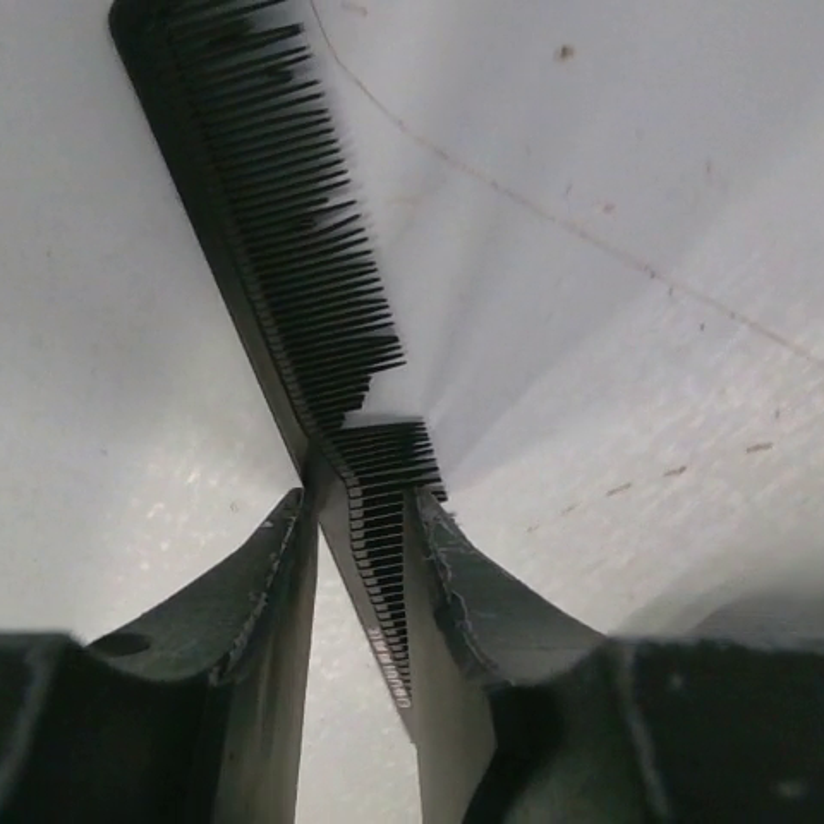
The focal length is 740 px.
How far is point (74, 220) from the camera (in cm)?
12.6
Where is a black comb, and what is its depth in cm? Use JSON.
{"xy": [217, 52], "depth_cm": 10.9}
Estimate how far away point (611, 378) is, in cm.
13.4
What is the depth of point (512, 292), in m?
0.13
